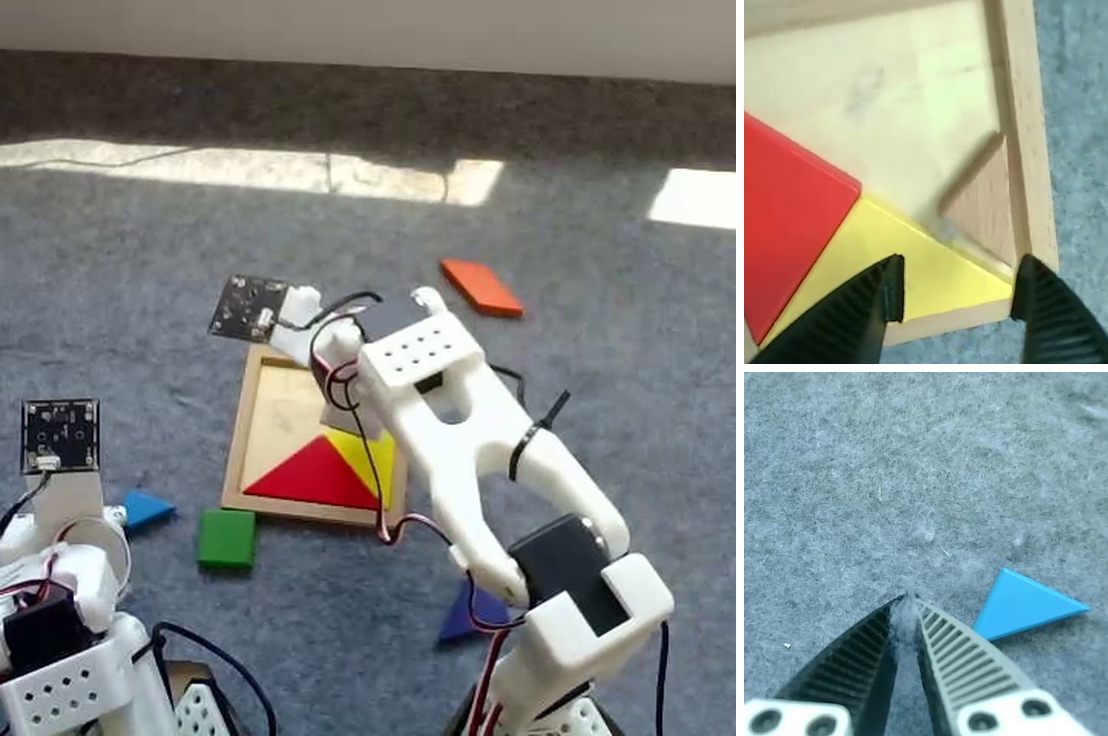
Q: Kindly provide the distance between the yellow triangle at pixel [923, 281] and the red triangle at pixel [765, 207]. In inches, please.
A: 2.3
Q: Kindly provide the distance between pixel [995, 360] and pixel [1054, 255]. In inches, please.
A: 2.1
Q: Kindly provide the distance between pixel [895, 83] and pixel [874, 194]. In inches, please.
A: 1.5
